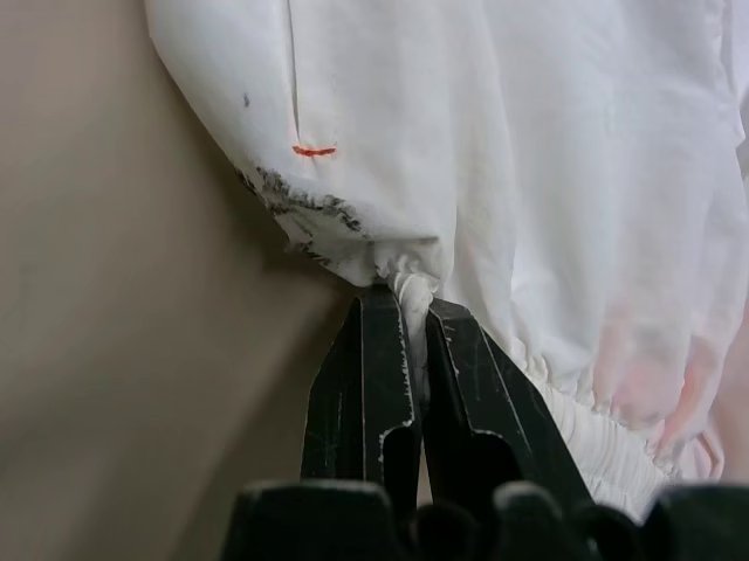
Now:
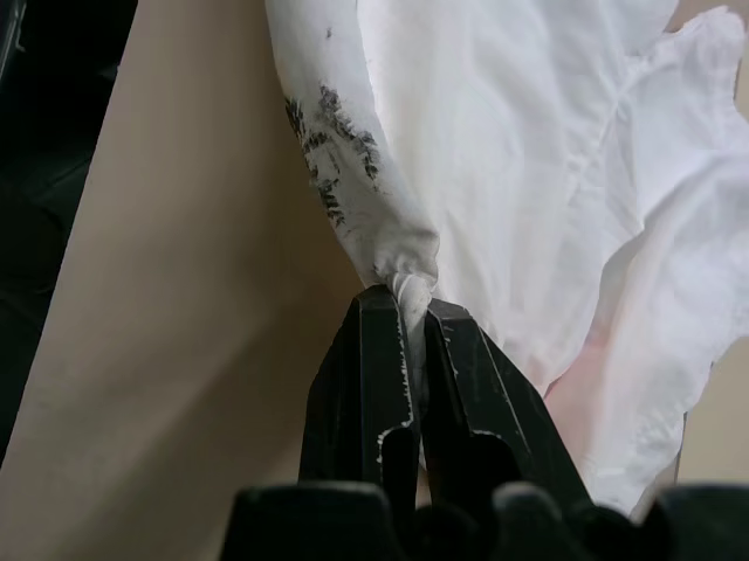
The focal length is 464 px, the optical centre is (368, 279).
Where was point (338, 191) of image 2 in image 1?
moved
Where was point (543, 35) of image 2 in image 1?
out of view
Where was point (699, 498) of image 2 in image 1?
on the gripper
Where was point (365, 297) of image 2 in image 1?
on the gripper
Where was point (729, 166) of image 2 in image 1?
out of view
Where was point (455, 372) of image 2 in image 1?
on the gripper
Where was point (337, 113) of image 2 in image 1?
moved
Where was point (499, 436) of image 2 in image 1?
on the gripper
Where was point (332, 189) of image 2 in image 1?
moved
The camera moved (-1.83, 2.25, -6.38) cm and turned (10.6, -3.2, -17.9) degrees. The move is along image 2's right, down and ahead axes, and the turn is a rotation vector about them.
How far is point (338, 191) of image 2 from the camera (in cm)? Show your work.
In image 1: it moved, so can't triangulate
Estimated depth: about 8.7 cm
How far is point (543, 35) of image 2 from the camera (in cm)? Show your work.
In image 1: out of view, so can't triangulate
Estimated depth: about 16.7 cm
